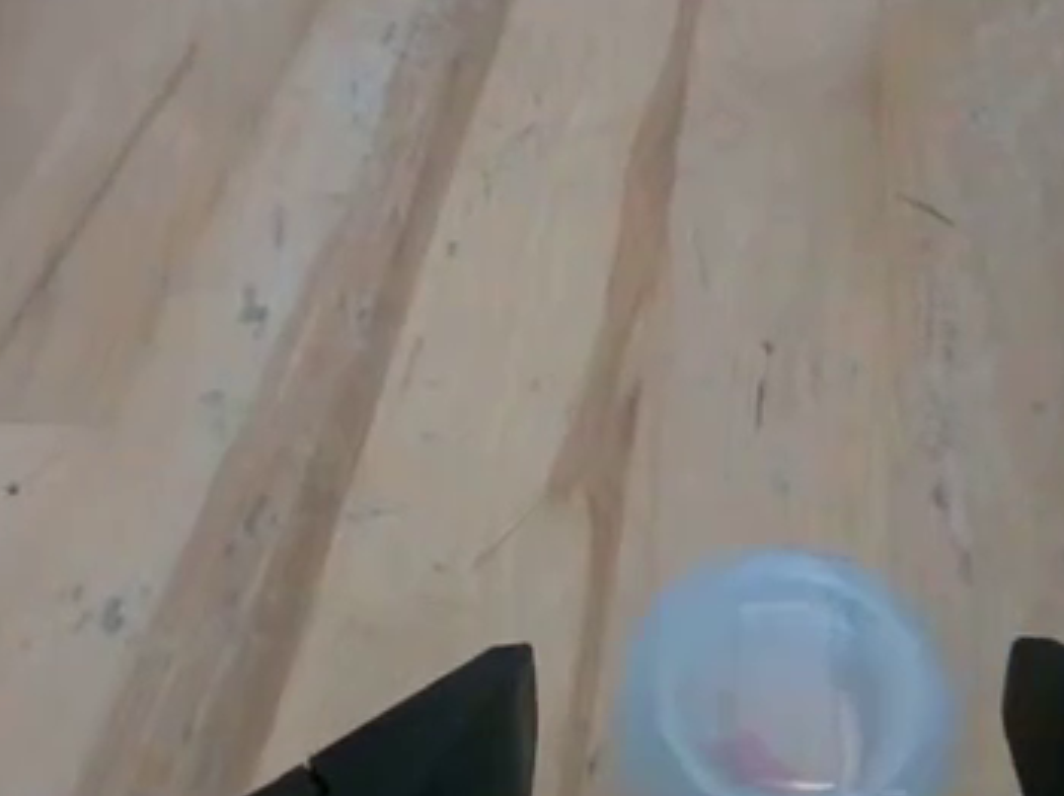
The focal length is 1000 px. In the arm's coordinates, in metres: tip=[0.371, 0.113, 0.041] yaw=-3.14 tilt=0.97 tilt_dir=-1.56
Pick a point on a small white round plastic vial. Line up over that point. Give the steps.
Small white round plastic vial: at (785, 700)
Where the gripper would land: (769, 688)
Gap right in the picture ≈ 0.000 m
Gap up in the picture ≈ -0.008 m
Picture right, in the arm's axes = (cos(yaw), sin(yaw)) = (cos(-3.14), sin(-3.14)) = (-1.000, -0.002)
Picture up, in the arm's axes = (-sin(yaw), cos(yaw)) = (0.002, -1.000)
Move = gap right × picture right + gap up × picture up = 0.000 × (-1.000, -0.002) + (-0.008) × (0.002, -1.000) = (0.000, 0.008) m
New position = tip + move = (0.371, 0.113) + (0.000, 0.008) = (0.371, 0.121) m
Distance to move = √(0.000² + 0.008²) = 0.008 m
Lined up to begin with (within 0.02 m)? 0.008 < 0.02, so yes
